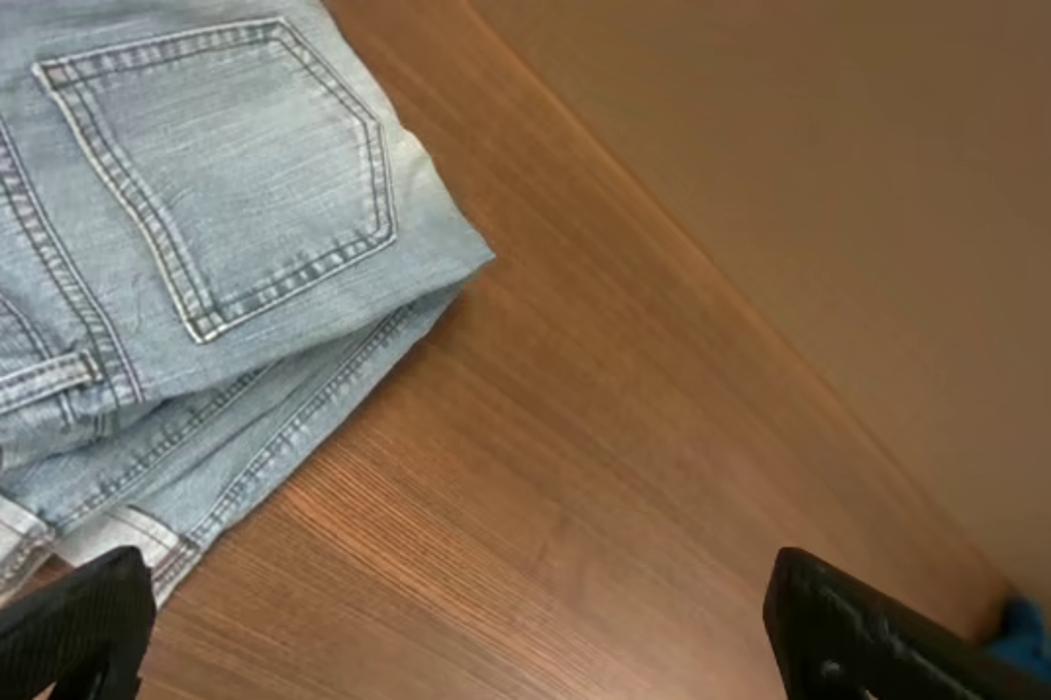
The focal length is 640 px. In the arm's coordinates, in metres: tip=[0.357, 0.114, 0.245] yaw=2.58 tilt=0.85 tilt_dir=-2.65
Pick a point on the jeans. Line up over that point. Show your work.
Jeans: at (159, 246)
Where the gripper would land: (204, 537)
Gap right in the picture: about -0.039 m
Gap up in the picture: about 0.116 m
Picture right, in the arm's axes = (cos(yaw), sin(yaw)) = (cos(2.58), sin(2.58)) = (-0.846, 0.533)
Picture up, in the arm's axes = (-sin(yaw), cos(yaw)) = (-0.533, -0.846)
Move = gap right * picture right + gap up * picture up = -0.039 * (-0.846, 0.533) + 0.116 * (-0.533, -0.846) = (-0.029, -0.119) m
Goal = tip + move = (0.357, 0.114) + (-0.029, -0.119) = (0.328, -0.005) m
Distance to move = sqrt((-0.029)^2 + (-0.119)^2) = 0.122 m
Lined up before the move (within 0.02 m)? 0.122 >= 0.02, so no
